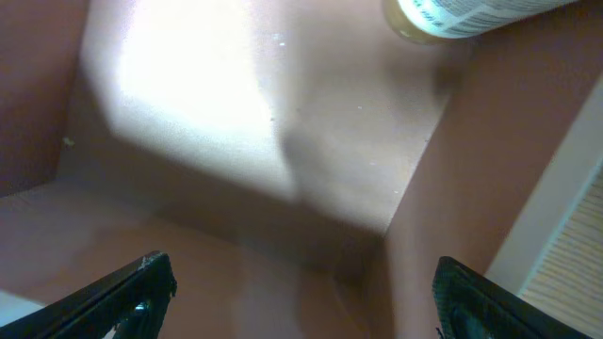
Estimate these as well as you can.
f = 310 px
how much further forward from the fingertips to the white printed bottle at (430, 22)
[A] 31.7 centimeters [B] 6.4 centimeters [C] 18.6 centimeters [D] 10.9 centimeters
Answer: B
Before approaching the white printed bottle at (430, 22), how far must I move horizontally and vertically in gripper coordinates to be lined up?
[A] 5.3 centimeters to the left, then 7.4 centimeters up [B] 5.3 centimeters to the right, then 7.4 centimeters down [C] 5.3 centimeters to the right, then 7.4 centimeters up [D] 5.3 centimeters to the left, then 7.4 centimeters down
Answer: C
